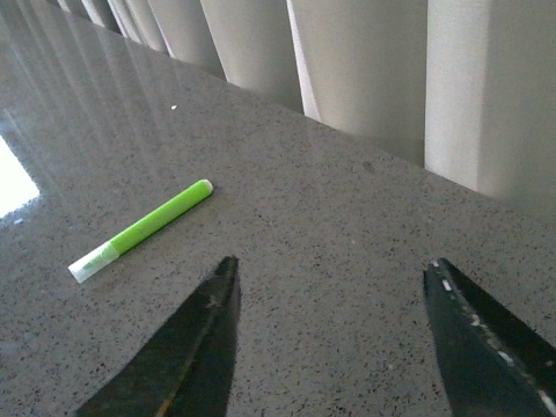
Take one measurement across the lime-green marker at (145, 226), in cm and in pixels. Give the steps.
True size ≈ 12.9 cm
Opposite edges: (74, 275), (211, 183)
Apparent size = √((211 - 74)² + (275 - 183)²) = 165 px
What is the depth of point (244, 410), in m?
0.261
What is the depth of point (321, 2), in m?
0.380
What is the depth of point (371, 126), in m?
0.461
